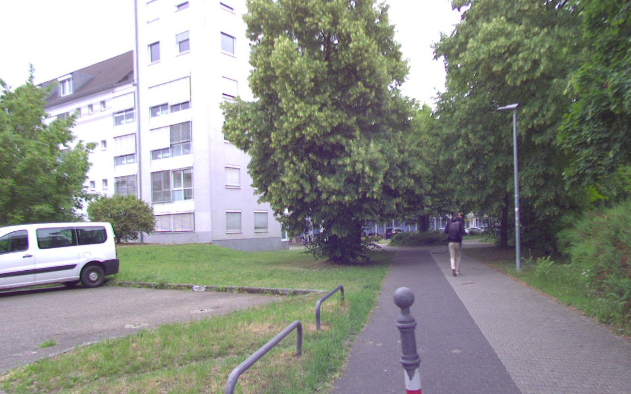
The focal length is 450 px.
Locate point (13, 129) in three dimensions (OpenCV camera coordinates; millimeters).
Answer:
(-12834, -2786, 19595)

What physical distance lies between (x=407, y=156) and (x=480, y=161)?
2441mm

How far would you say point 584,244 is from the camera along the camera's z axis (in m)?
9.76

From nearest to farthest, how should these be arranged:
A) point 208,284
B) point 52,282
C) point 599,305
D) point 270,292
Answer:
1. point 599,305
2. point 270,292
3. point 208,284
4. point 52,282

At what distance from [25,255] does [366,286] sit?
30.1 feet

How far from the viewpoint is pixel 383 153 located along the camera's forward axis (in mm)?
15859

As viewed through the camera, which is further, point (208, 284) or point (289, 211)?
point (289, 211)

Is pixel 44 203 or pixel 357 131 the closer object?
pixel 357 131

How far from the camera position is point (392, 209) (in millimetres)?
14714

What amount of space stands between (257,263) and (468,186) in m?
10.2

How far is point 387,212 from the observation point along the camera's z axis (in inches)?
589

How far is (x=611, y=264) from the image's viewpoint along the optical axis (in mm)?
6104

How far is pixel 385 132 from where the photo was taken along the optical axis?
17.2 meters

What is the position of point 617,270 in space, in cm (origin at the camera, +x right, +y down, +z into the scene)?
(415, 99, 596)

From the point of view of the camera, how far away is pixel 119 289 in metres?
13.4

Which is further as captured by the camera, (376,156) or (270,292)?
(376,156)

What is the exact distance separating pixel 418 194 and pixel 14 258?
12.1m

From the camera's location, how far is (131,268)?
59.3 feet

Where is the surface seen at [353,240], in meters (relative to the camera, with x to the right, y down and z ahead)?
(1.53, 1.67, 17.66)

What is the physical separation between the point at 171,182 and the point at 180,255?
10179 mm

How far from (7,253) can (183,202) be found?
18.2 metres

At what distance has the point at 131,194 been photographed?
3424 cm

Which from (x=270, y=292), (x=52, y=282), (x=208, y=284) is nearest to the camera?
(x=270, y=292)
